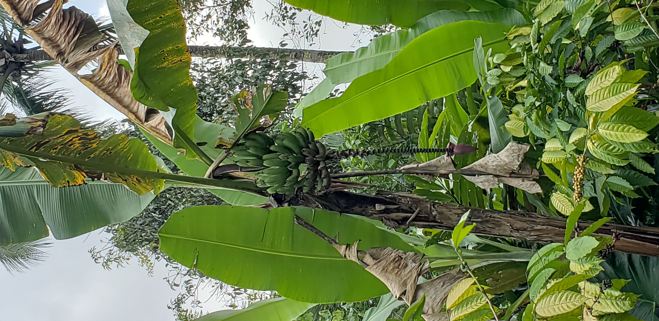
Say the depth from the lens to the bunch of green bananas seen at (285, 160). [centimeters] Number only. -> 211.9
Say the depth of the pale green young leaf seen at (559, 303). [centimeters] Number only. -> 140.3
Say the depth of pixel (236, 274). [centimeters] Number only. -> 243.7
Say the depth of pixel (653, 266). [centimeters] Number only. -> 210.0
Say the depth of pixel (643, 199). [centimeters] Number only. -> 219.8
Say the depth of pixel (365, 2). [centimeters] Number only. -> 303.1
